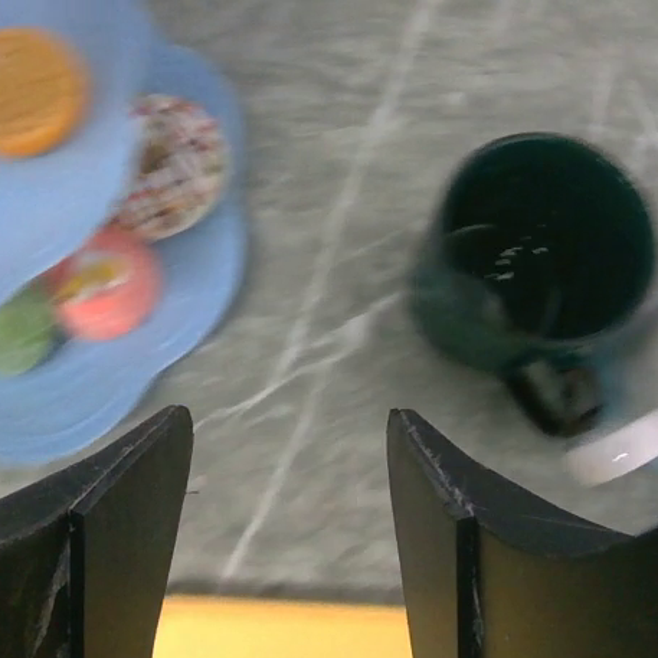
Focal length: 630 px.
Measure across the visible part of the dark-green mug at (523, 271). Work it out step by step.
Real span ≈ 8.3 cm
Edges: (426, 234), (632, 313)
Apparent span = √((632 - 426)² + (313 - 234)²) = 221 px
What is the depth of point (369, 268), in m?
0.33
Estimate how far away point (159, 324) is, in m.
0.31
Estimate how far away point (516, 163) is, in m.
0.26
